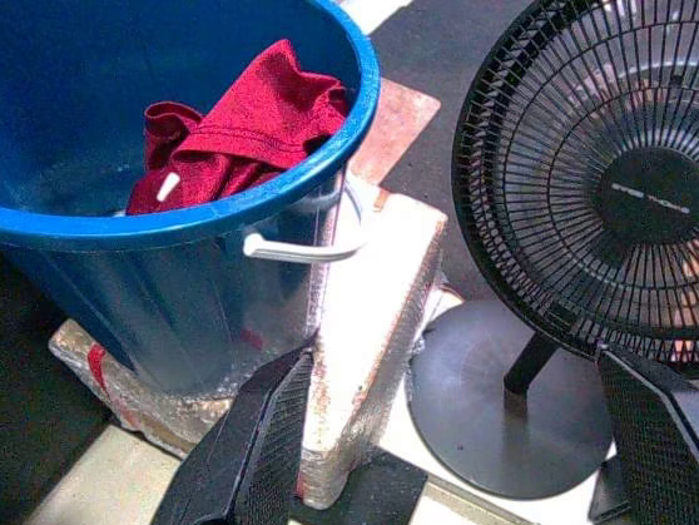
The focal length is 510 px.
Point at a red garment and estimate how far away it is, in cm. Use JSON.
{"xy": [239, 125], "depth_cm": 37.7}
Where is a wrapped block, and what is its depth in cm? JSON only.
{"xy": [370, 326], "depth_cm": 59.5}
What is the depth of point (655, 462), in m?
0.09
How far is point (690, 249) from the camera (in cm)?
40.3
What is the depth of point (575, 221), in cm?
44.0
